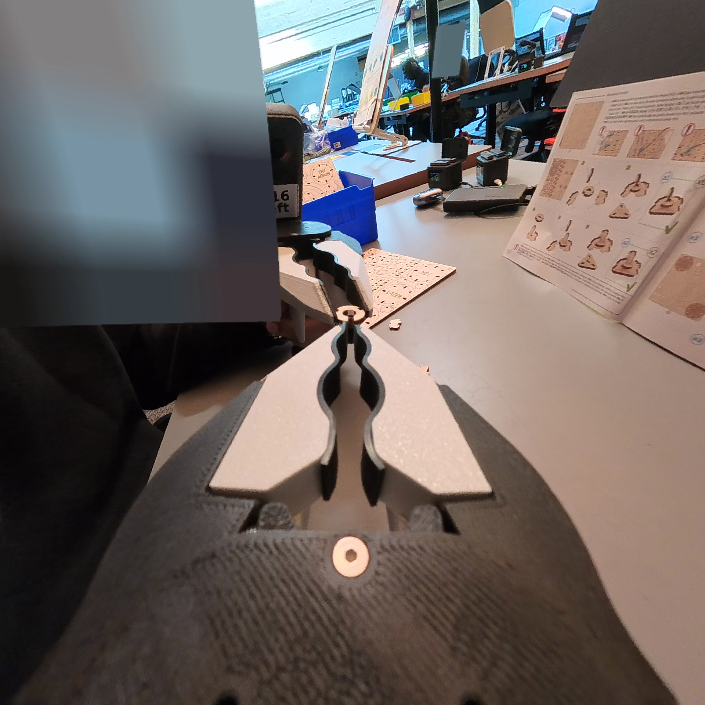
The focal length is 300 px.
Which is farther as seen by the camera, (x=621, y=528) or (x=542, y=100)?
(x=542, y=100)

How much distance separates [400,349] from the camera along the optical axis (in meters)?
0.31

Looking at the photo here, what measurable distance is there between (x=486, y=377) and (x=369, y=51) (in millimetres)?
1502

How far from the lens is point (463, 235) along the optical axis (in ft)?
1.57

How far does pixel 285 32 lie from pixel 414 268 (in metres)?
6.86

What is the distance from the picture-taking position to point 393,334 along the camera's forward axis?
33.3cm

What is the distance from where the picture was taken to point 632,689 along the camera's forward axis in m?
0.04

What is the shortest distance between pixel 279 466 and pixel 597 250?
1.147 feet

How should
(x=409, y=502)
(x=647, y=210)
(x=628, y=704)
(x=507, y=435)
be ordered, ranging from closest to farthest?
1. (x=628, y=704)
2. (x=409, y=502)
3. (x=507, y=435)
4. (x=647, y=210)

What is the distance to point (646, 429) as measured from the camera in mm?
191

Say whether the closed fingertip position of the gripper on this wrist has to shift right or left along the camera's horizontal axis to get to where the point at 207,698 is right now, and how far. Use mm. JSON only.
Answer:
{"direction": "left", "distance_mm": 18}

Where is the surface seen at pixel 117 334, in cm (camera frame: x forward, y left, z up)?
(32.2, 25.6, 2.0)

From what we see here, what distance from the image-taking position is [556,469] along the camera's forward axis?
18.7 centimetres

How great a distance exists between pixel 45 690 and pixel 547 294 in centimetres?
38.7

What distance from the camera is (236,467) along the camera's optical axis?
68mm

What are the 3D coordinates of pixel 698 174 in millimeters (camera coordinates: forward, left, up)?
(208, -243, 125)

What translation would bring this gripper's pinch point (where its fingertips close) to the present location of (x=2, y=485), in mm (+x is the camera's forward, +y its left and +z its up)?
(33, 220, -98)

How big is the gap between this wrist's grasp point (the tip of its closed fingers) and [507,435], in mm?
145

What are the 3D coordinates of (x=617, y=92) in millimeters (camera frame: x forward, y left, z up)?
(262, -234, 231)

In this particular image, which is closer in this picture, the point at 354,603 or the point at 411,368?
the point at 354,603

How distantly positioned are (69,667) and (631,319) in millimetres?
355

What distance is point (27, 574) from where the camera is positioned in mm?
176

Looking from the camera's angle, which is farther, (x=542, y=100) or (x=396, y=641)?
(x=542, y=100)

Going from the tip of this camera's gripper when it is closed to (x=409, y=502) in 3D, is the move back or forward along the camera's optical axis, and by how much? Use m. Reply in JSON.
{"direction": "back", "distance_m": 0.084}

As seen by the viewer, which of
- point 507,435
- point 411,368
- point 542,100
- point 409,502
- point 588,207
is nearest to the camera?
point 409,502

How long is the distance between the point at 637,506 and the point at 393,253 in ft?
1.39

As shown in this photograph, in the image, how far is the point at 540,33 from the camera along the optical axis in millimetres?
3262
